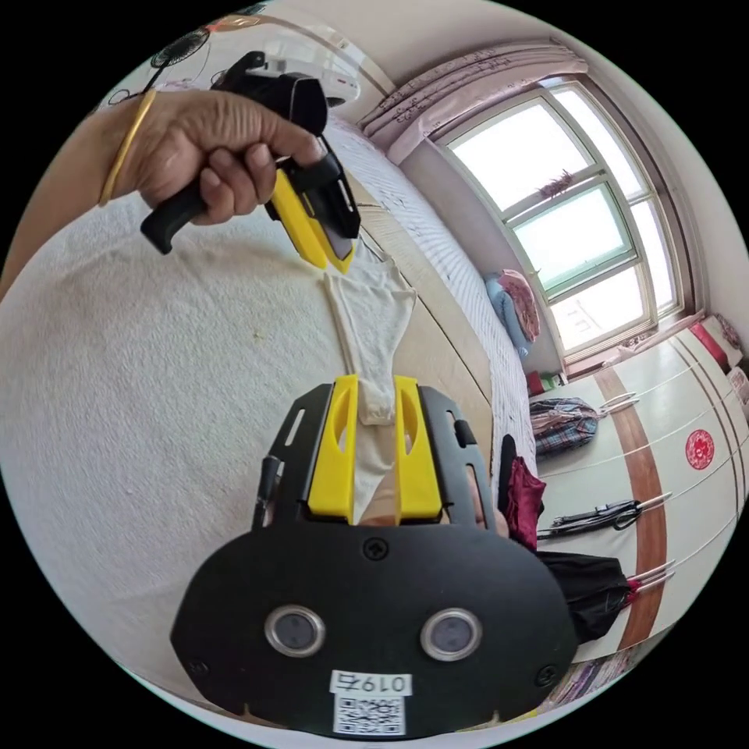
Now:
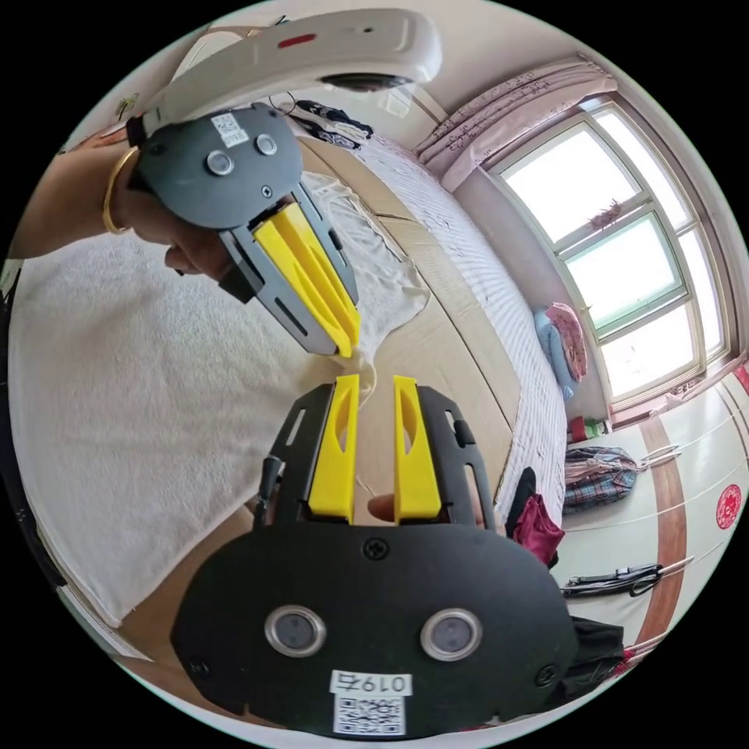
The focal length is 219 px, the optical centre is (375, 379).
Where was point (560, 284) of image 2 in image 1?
[509, 250]
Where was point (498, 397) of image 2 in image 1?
[477, 378]
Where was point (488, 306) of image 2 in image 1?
[451, 284]
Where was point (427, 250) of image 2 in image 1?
[397, 239]
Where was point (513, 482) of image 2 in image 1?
[498, 451]
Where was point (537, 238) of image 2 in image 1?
[485, 207]
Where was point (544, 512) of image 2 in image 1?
[526, 471]
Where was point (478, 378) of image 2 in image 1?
[461, 366]
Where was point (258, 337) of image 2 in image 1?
[287, 399]
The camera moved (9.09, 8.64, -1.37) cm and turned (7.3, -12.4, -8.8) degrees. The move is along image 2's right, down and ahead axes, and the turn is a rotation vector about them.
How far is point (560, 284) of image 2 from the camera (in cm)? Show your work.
Same point in image 1: (509, 250)
Lens distortion: too large to triangulate
Depth: about 161.2 cm
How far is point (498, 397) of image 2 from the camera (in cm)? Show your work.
Same point in image 1: (477, 378)
Lens distortion: too large to triangulate
Depth: about 58.8 cm
